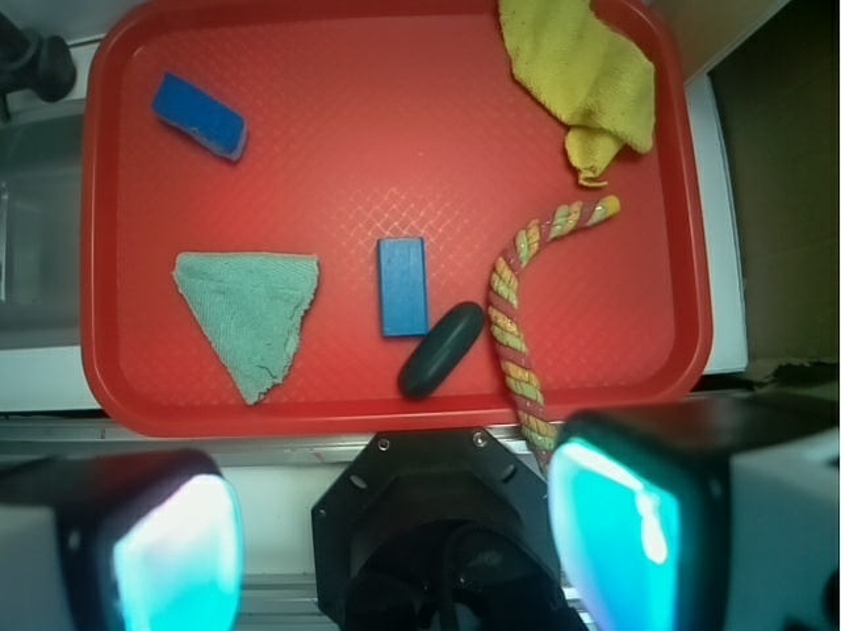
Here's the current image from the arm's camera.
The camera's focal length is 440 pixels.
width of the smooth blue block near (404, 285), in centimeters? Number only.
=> 3.0
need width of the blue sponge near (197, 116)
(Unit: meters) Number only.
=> 0.029
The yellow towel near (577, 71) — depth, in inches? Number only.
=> 11.4
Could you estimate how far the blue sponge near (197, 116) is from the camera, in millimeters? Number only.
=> 275
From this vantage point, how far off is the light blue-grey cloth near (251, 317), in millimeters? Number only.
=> 275
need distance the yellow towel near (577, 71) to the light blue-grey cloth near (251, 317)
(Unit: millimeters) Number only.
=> 278
